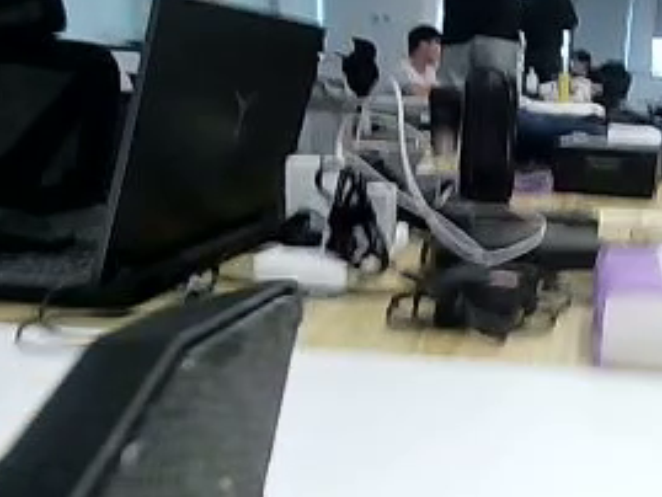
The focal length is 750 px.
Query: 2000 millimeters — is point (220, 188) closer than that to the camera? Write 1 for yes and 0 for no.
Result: 1
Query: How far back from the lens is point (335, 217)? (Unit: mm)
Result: around 712 millimeters
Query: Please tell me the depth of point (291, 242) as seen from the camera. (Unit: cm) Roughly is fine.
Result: around 76 centimeters
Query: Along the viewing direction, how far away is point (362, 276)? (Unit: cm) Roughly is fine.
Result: around 71 centimeters
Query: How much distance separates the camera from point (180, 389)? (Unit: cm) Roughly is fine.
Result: around 7 centimeters
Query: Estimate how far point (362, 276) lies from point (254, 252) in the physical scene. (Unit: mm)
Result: around 164 millimeters
